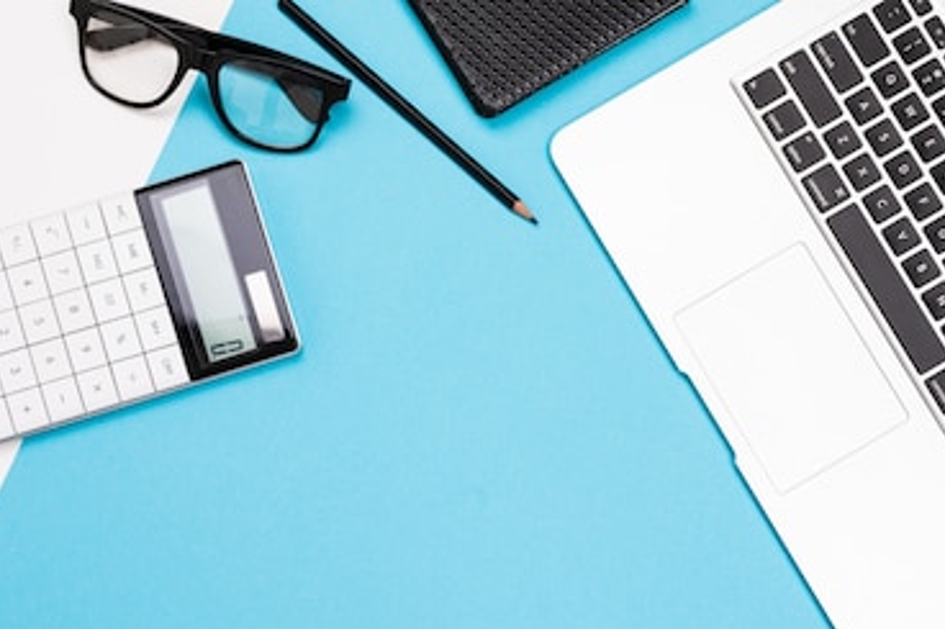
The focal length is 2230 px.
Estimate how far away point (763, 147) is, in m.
1.125
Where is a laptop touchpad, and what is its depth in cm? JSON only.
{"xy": [789, 368], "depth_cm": 112.3}
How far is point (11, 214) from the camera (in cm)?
113.7
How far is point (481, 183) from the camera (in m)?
1.141
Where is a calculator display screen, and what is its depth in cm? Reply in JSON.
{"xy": [216, 270], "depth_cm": 112.4}
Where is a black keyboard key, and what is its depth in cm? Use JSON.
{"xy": [887, 288], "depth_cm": 111.4}
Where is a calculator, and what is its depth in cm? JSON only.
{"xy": [111, 301], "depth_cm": 111.9}
